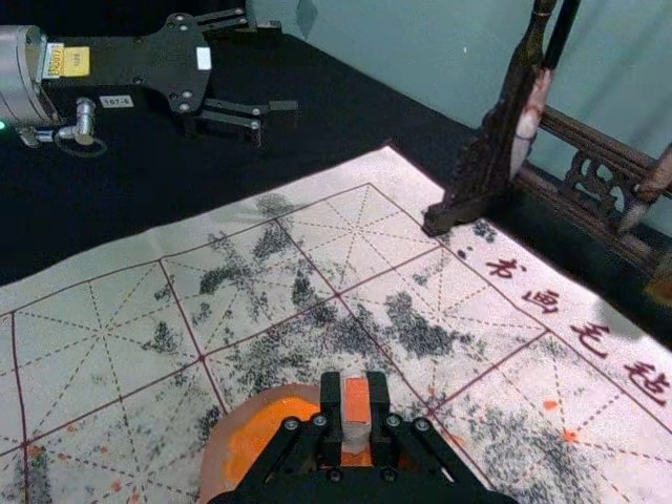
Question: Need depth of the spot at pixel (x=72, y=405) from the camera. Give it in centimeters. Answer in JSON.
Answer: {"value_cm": 23.2}

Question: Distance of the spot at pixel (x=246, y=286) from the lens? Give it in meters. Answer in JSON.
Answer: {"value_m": 0.297}

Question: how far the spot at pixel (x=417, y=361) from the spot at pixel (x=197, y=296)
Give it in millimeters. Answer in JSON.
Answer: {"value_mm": 155}

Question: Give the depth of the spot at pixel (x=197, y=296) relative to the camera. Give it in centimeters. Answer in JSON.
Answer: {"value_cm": 28.9}

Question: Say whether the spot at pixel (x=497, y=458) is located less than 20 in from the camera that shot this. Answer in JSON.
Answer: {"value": true}

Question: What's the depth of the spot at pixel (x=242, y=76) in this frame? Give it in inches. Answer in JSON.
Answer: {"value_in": 22.3}

